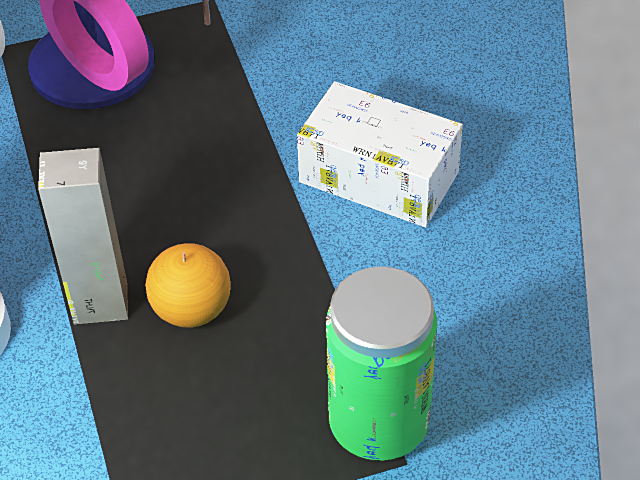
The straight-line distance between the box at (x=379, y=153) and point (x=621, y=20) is 1.45 meters.
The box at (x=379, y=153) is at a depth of 1.22 meters.
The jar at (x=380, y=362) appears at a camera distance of 0.99 meters.
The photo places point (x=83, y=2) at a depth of 1.15 meters.
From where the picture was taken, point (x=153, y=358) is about 1.16 meters away.
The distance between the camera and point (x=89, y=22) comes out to 1.34 meters.
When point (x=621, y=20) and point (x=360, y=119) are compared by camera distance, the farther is point (x=621, y=20).
